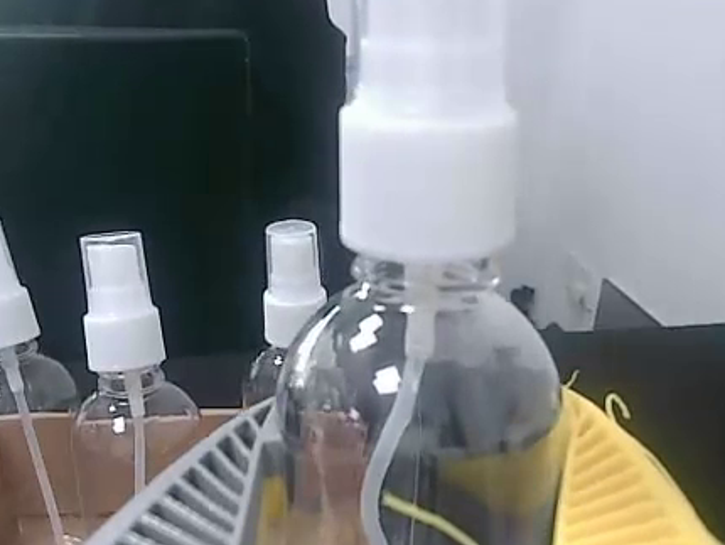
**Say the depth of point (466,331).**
~0.11 m

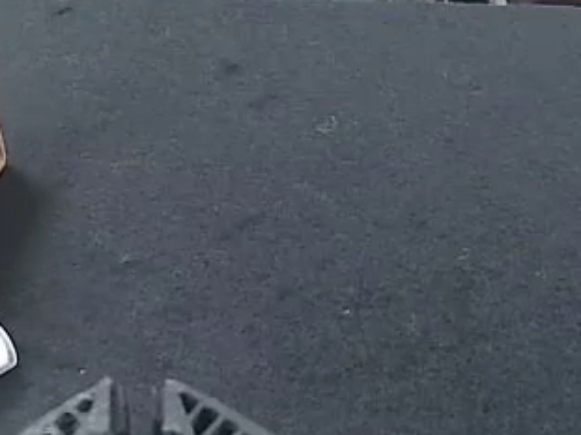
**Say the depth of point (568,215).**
~0.36 m

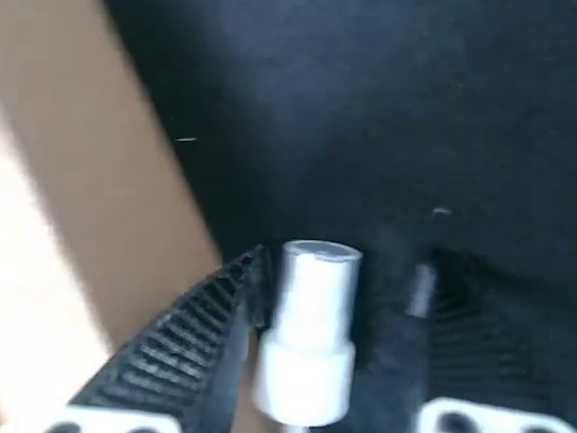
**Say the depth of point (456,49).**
~0.10 m

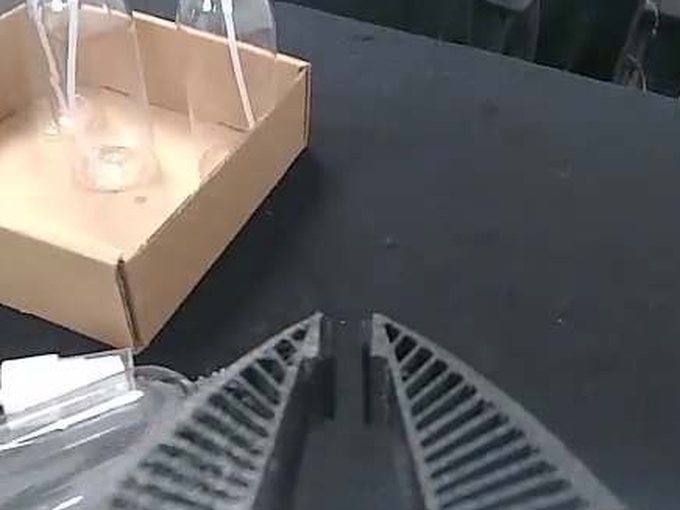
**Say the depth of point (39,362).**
~0.26 m

